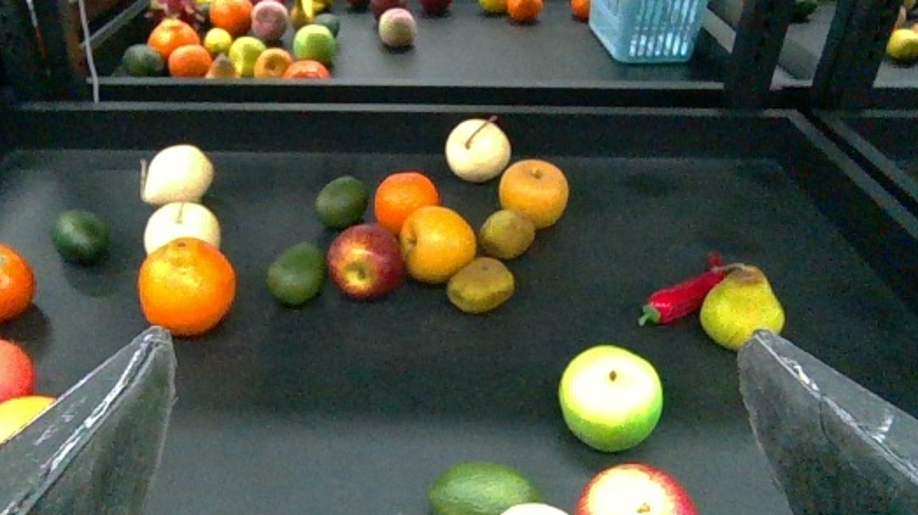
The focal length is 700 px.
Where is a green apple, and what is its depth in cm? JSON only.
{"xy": [612, 396], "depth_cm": 56.1}
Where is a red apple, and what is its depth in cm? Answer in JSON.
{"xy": [361, 258], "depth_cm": 72.6}
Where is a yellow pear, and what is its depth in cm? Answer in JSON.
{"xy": [743, 305], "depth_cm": 65.7}
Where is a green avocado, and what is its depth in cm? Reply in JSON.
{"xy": [482, 500], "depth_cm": 49.9}
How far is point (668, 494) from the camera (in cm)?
47.3
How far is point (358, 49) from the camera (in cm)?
144.4
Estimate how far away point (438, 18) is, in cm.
163.3
